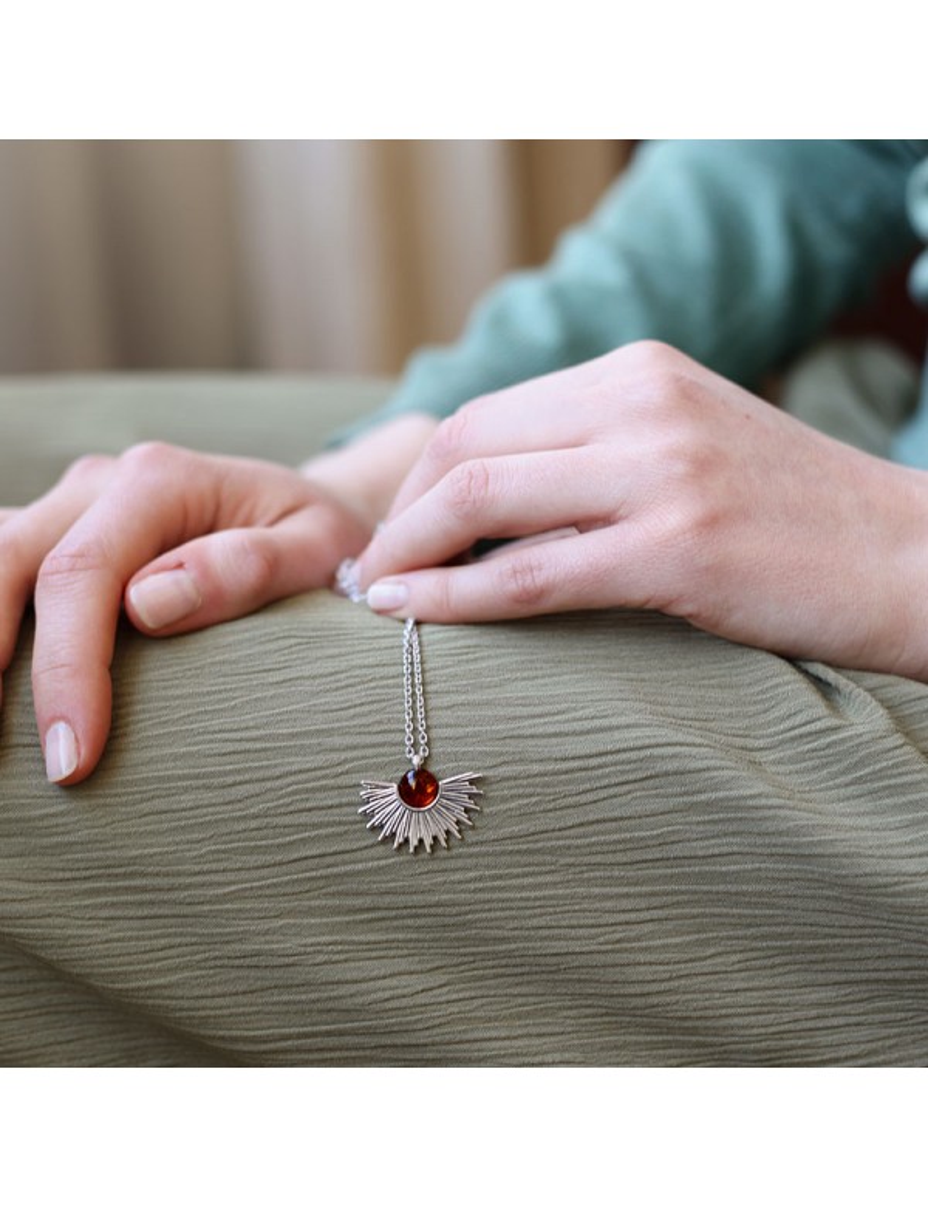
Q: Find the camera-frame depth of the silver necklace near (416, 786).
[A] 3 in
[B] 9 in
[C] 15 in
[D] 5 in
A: [C]
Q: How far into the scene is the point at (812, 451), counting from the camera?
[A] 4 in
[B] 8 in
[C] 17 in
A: [C]
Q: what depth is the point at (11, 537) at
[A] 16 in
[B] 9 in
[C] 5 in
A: [A]
